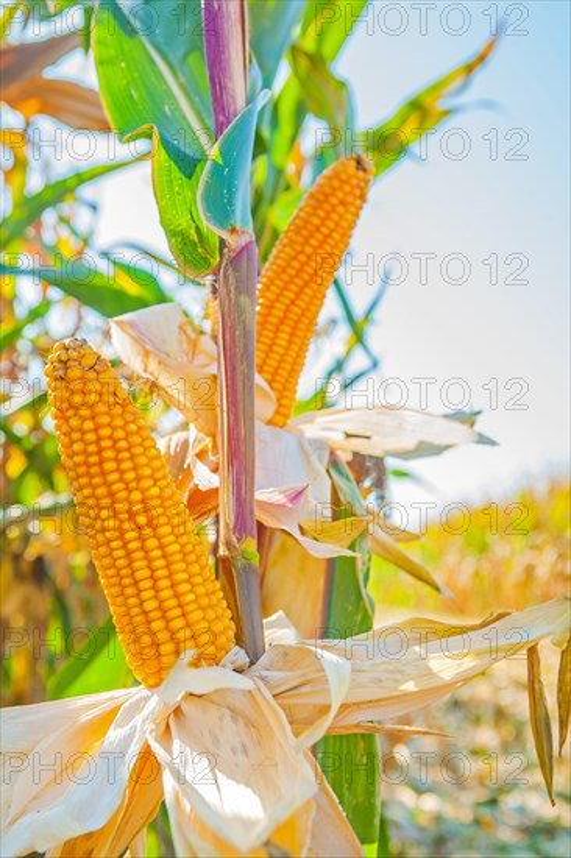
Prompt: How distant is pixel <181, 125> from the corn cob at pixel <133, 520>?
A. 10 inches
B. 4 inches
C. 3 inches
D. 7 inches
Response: A

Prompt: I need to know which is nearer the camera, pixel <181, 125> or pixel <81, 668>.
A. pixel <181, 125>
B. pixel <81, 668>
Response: A

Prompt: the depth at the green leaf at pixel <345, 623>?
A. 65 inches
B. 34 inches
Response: B

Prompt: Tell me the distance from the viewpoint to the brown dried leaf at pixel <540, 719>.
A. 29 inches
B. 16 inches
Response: A

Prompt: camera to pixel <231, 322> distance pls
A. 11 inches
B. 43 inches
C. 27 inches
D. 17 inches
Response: C

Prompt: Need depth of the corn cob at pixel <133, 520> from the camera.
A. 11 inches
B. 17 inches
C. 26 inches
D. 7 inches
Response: C

